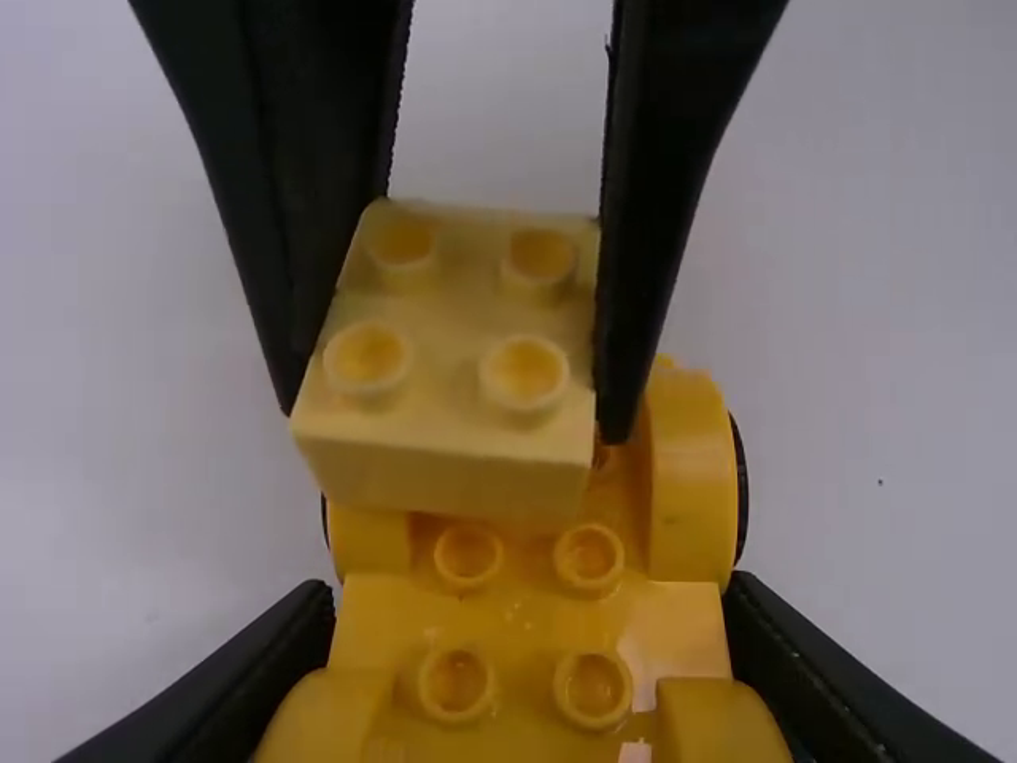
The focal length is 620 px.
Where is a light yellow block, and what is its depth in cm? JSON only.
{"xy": [398, 436], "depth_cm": 6.9}
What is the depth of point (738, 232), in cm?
15.4
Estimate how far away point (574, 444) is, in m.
0.068
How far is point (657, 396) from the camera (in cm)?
8.7
